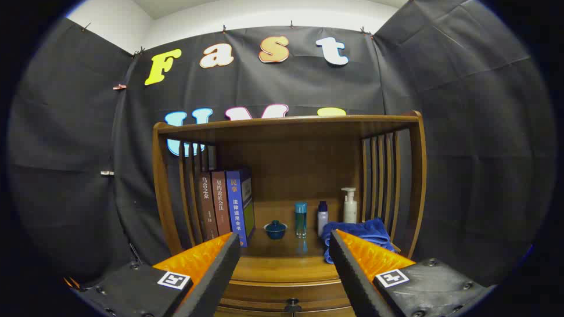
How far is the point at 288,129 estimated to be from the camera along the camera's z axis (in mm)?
437

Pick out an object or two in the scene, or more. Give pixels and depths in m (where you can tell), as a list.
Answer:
- blue towel (358, 230): 0.451 m
- knob (291, 306)
- countertop (280, 269): 0.394 m

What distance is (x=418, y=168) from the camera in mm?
361

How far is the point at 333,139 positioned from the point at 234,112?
744 mm

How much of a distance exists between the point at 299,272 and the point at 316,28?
1.82 metres

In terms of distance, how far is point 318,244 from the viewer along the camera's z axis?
0.53 metres

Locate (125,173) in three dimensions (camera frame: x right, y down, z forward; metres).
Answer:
(-1.120, 0.122, 1.021)

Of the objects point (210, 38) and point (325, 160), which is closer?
point (325, 160)

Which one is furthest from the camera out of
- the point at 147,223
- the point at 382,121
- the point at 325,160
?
the point at 147,223

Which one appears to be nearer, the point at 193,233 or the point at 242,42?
the point at 193,233

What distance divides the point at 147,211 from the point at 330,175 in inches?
48.74

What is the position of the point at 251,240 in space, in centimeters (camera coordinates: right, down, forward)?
(-10.1, 31.1, 57.5)

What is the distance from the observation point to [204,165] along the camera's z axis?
0.60 metres

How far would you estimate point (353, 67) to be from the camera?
1.20m

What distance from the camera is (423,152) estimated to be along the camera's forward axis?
353 millimetres

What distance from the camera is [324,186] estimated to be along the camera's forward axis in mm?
685

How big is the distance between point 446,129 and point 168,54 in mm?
2064

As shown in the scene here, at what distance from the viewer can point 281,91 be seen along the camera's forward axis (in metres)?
1.18
